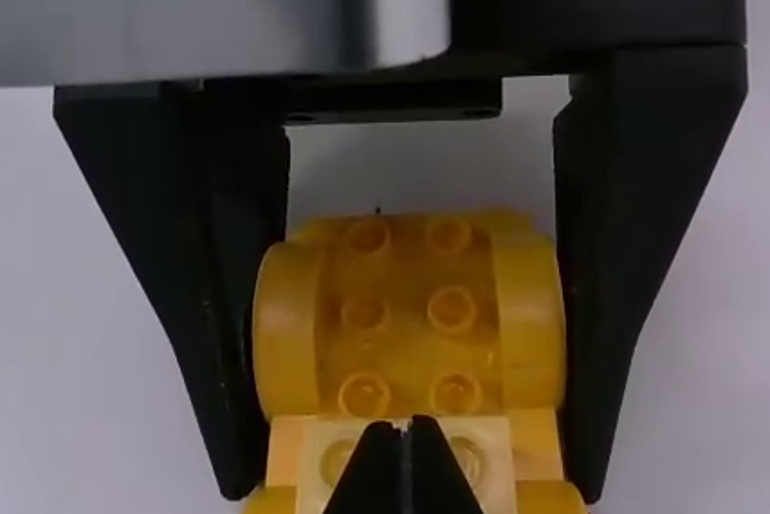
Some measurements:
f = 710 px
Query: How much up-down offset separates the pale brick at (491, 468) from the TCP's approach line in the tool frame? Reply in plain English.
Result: The up/down offset of the pale brick at (491, 468) from the tool axis, in the end effector's frame, is 0.6 centimeters down.
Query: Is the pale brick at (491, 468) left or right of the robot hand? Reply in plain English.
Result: With respect to the fingers, the pale brick at (491, 468) is located on the right.
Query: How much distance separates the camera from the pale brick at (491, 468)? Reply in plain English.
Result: The pale brick at (491, 468) lies at roughly 10.1 centimeters from the camera.
